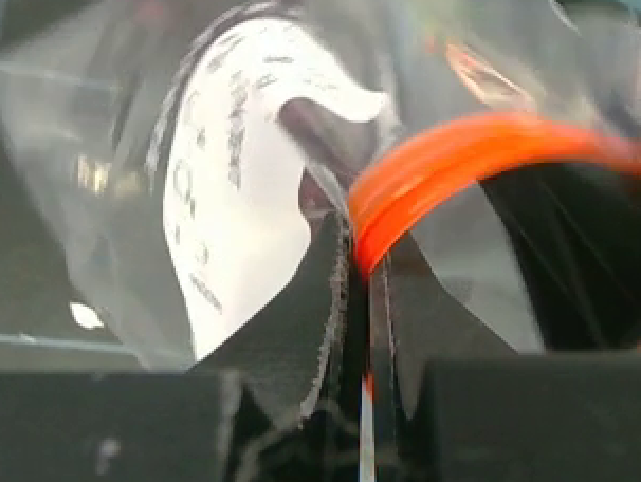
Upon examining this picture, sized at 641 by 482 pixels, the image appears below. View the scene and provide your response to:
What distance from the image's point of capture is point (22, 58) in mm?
341

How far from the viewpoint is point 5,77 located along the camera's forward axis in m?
0.34

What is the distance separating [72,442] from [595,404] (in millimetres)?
21

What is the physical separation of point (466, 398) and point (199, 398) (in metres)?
0.01

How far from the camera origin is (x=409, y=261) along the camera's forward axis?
4.82 inches

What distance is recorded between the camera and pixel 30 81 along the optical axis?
33.8 cm

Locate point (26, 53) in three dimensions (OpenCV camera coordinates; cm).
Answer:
(-12.0, -7.7, 34.2)

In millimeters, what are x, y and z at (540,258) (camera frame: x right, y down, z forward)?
(51, 4, 192)

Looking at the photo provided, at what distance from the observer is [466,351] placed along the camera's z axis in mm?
87

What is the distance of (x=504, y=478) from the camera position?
0.106 ft

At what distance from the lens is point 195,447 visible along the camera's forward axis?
0.03 m

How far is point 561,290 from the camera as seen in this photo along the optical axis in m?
0.19

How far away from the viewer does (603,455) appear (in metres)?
0.03

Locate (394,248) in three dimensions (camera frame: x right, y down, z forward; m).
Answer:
(0.011, 0.001, 0.127)
